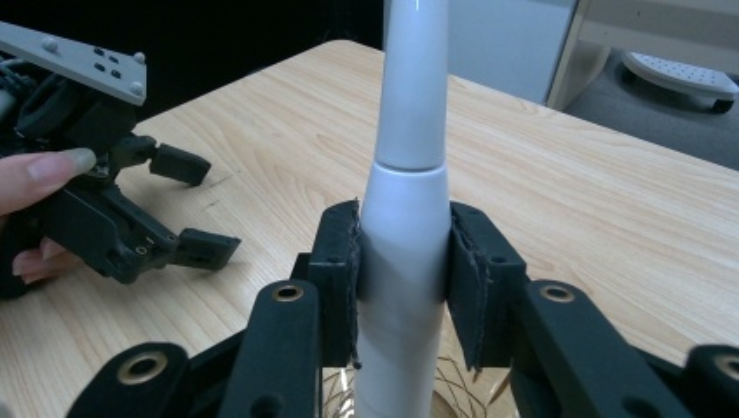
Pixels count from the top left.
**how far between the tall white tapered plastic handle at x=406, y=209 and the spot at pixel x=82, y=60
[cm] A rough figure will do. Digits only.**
19

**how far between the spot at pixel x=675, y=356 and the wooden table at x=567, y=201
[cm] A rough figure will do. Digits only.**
12

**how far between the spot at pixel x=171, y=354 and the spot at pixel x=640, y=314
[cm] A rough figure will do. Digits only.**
25

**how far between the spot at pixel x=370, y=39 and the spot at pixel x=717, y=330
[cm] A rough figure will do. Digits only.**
147

